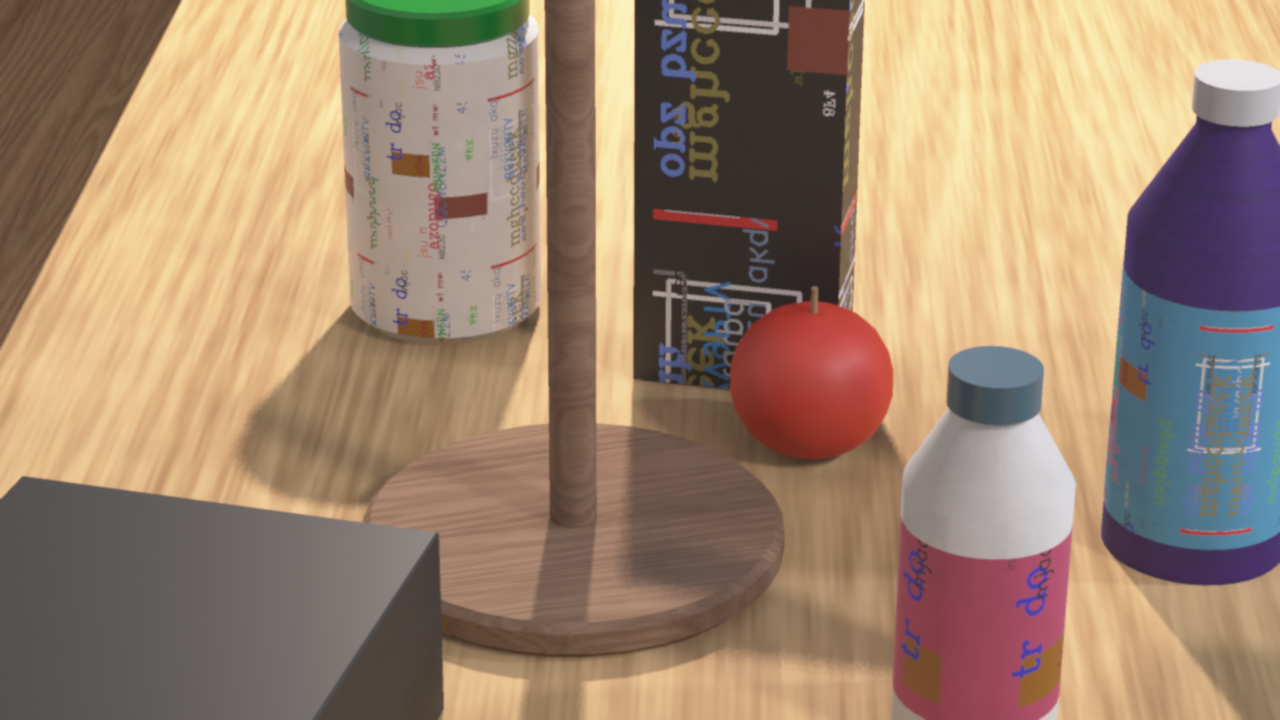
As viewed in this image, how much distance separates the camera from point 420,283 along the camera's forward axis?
1.23m

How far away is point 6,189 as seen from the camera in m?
3.60

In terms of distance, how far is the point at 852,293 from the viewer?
1.22 metres

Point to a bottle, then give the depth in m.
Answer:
[984,551], 0.933 m

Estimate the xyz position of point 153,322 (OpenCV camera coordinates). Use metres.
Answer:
(-0.207, -0.016, 1.268)

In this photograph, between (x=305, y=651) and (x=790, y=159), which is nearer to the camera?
(x=305, y=651)

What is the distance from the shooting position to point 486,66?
1195 mm

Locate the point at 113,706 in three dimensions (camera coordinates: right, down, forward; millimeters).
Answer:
(-155, 102, 875)

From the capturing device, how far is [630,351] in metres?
1.25

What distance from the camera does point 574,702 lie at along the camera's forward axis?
3.294ft

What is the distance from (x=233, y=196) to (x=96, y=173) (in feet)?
0.24

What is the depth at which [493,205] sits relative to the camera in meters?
1.22

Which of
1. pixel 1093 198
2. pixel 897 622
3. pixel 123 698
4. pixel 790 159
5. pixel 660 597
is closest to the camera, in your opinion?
pixel 123 698

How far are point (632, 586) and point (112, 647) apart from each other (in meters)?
0.21

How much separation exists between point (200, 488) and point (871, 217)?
37.9cm

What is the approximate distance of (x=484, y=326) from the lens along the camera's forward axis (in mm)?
1244

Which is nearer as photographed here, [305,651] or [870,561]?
[305,651]

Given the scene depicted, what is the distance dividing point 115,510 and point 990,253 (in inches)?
19.49
